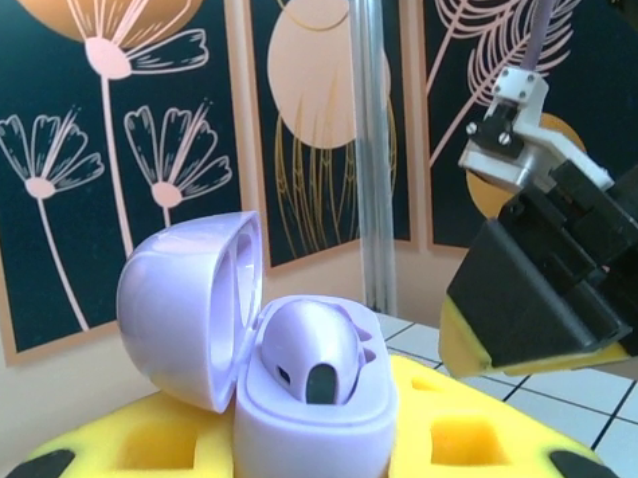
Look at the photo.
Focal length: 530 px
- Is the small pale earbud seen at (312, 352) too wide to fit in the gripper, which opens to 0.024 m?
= No.
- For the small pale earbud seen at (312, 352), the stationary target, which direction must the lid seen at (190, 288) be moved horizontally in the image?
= right
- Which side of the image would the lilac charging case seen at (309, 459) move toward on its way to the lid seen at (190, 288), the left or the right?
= left
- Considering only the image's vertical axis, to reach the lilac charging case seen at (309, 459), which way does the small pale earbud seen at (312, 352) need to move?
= down
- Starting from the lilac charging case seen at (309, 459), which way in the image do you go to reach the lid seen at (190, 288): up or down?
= up
